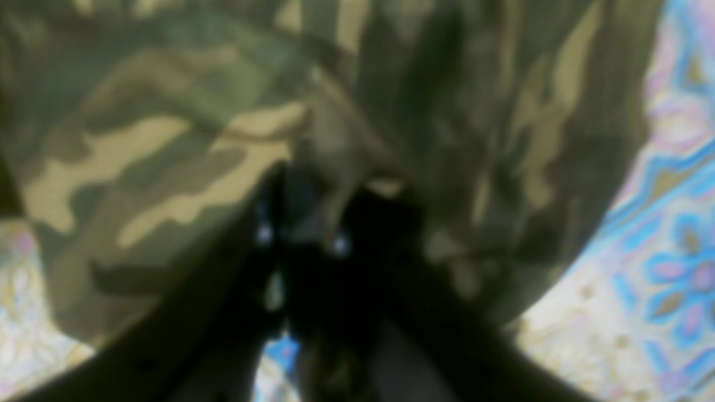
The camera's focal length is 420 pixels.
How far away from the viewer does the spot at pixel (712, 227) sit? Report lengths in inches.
It's 8.5 in away.
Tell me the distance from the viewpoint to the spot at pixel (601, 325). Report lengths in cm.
That's 21.2 cm.
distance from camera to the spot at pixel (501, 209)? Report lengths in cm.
Maybe 17.1 cm.
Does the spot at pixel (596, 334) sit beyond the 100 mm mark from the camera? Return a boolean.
True
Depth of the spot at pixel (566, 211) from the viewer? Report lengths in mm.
Approximately 185 mm.
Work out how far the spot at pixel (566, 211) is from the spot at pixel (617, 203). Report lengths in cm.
They're about 3.3 cm apart.
